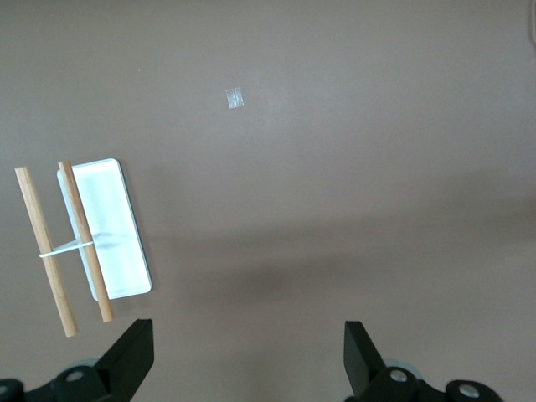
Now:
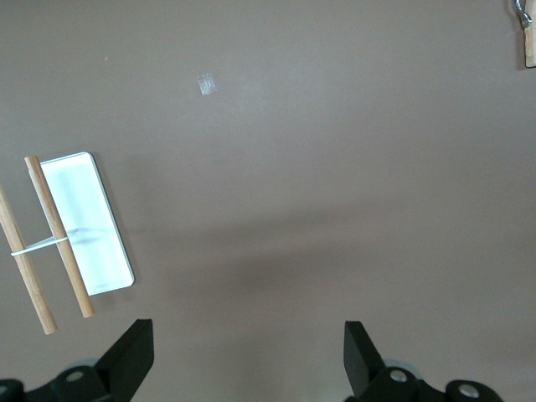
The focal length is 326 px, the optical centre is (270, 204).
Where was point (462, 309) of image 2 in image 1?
[479, 332]
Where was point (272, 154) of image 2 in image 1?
[295, 168]
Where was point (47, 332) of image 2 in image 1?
[68, 335]
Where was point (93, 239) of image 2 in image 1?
[114, 244]
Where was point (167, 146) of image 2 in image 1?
[192, 157]
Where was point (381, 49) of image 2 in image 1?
[406, 71]
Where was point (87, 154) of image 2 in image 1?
[114, 161]
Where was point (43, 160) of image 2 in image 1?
[72, 165]
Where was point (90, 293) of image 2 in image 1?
[110, 298]
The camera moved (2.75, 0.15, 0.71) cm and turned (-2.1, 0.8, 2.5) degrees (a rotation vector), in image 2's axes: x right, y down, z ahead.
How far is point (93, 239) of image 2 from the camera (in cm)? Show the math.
Match in image 1: (114, 244)
Lens distortion: small
Corrected for the turn = (114, 244) rotated by (2.1, -0.8, -2.5) degrees = (111, 239)
Shift in x = 111 - 93 = 18 px
Pixels from centre = 111 - 270 = -159 px
Depth = (focal length * move right - pixels from centre * move ahead) / shift = (326 * 2.75 - (-159) * 0.71) / 18 = (896.5 - (-112.89)) / 18 = 1009.39 / 18 = 56.1 cm
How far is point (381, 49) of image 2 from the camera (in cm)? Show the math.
Match in image 1: (406, 71)
Lens distortion: small
Corrected for the turn = (406, 71) rotated by (2.1, -0.8, -2.5) degrees = (397, 52)
Shift in x = 397 - 381 = 16 px
Pixels from centre = 397 - 270 = 127 px
Depth = (focal length * move right - pixels from centre * move ahead) / shift = (326 * 2.75 - 127 * 0.71) / 16 = (896.5 - 90.17) / 16 = 806.33 / 16 = 50.4 cm
